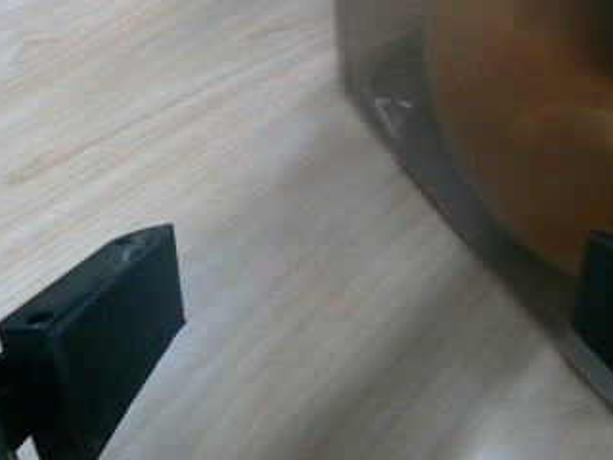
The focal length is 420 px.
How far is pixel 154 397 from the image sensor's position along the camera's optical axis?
5.21 inches

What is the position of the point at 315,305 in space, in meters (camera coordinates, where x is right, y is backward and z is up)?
(0.003, -0.143, -0.026)

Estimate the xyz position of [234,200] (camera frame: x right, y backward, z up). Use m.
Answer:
(-0.027, -0.161, 0.011)

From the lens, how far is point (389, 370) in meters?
0.134

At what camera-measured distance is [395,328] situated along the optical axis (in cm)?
13.9

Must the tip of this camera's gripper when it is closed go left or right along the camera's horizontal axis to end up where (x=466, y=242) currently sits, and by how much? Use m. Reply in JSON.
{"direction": "right", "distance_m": 0.042}

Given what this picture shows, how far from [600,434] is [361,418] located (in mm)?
77

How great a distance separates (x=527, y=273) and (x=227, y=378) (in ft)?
0.364

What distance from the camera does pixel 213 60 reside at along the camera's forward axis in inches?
7.52

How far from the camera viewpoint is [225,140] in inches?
6.79

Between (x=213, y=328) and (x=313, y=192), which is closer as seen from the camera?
(x=213, y=328)

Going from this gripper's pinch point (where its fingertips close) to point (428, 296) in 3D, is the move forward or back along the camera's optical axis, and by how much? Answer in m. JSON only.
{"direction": "forward", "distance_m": 0.031}

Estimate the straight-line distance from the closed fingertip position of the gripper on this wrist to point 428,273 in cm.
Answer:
4.4

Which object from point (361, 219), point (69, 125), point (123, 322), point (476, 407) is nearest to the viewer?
point (123, 322)

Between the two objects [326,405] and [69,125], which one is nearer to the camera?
[326,405]

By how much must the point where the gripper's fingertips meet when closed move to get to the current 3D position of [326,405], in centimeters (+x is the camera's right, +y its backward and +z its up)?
(-1.2, -1.8, -4.7)

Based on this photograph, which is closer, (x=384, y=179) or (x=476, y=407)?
(x=476, y=407)

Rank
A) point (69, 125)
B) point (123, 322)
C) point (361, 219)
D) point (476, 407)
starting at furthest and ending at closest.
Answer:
1. point (69, 125)
2. point (361, 219)
3. point (476, 407)
4. point (123, 322)

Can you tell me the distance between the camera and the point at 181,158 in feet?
0.555

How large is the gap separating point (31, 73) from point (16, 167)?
0.049 metres

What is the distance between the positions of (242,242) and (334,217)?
0.115 ft

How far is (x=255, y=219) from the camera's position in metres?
0.157

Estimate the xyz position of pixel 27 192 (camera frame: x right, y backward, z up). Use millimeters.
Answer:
(-105, -164, 14)

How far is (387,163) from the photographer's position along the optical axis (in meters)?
0.167

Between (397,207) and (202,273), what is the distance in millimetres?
76

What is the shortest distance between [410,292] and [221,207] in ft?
0.251

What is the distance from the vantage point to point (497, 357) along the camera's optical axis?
5.30 inches
